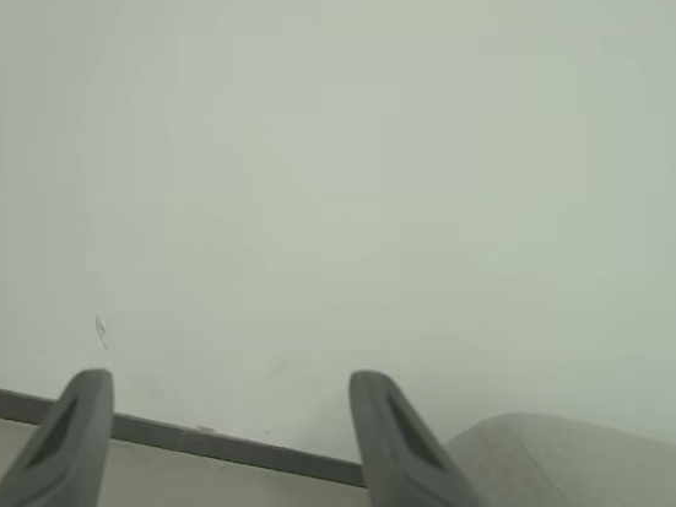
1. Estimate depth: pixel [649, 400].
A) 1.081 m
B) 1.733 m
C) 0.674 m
A
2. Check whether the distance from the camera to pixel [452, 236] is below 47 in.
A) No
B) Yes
B
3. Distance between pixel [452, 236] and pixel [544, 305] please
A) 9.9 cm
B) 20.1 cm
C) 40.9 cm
B
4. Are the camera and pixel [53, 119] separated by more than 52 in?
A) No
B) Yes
A
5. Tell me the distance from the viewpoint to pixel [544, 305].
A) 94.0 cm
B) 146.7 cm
A
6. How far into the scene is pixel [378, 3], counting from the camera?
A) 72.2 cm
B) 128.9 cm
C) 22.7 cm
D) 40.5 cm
A
